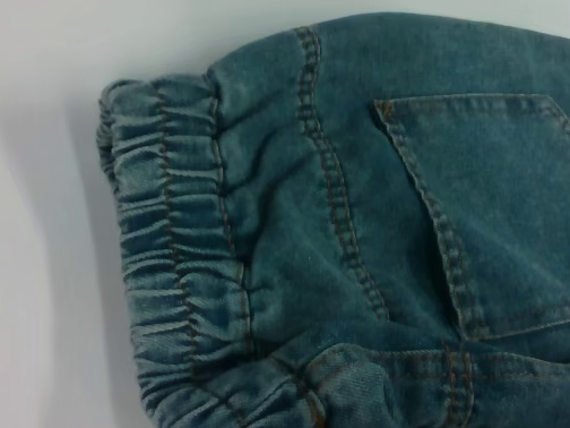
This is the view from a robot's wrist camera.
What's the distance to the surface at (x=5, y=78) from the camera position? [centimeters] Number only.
25.3

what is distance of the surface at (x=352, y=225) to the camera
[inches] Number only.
10.9

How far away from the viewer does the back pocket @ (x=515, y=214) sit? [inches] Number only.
12.3

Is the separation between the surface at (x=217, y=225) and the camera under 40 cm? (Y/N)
Y

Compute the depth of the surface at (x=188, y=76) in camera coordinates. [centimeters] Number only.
25.4

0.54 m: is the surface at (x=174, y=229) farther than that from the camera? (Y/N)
N

